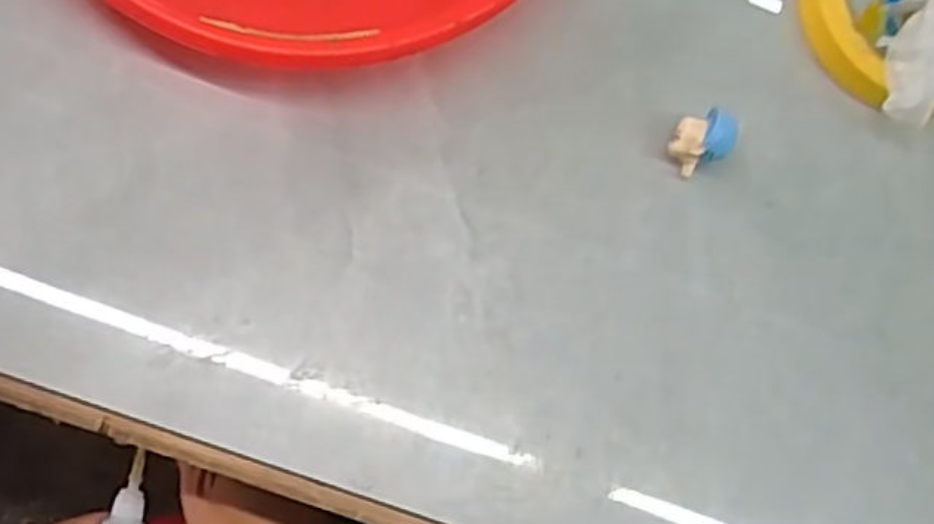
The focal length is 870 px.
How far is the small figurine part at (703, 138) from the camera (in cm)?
38.7
